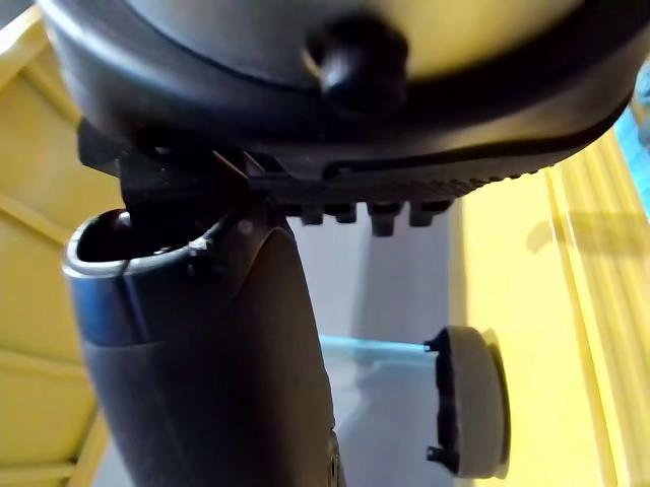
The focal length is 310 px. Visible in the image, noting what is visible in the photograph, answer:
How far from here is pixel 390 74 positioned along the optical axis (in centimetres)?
4.5

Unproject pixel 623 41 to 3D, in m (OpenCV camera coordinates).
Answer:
(0.045, -0.032, 0.046)

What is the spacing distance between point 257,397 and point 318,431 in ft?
0.091

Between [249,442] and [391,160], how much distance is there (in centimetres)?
6.3

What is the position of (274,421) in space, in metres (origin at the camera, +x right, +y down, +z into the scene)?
(-0.012, 0.037, 0.065)

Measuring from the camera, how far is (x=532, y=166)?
2.66 inches

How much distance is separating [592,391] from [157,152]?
181mm

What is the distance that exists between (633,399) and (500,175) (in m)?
0.127

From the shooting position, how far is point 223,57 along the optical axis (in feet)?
0.157

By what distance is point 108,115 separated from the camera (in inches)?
2.27

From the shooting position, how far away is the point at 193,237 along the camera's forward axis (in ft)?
0.216

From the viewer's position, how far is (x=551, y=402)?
0.509ft

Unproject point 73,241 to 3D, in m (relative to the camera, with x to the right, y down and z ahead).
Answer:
(-0.050, -0.001, 0.059)

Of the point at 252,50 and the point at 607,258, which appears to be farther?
the point at 607,258

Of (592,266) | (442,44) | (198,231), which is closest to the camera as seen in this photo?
(442,44)

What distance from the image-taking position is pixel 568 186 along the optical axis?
161 mm

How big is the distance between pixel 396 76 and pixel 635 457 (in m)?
0.168

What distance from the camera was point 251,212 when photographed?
0.061 m

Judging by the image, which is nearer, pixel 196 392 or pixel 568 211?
pixel 196 392

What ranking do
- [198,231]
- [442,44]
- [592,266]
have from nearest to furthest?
[442,44], [198,231], [592,266]

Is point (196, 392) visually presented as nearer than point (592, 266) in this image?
Yes

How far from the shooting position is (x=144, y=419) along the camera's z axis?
0.179ft
